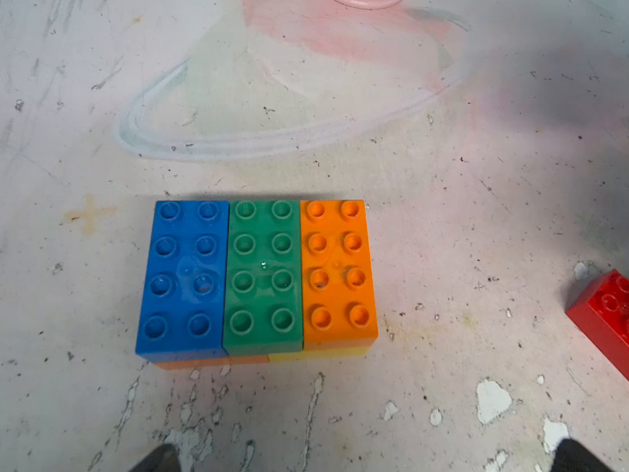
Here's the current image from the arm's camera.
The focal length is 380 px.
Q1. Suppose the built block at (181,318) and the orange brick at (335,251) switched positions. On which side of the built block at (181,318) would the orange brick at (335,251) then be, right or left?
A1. left

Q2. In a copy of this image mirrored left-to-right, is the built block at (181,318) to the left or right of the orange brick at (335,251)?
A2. right

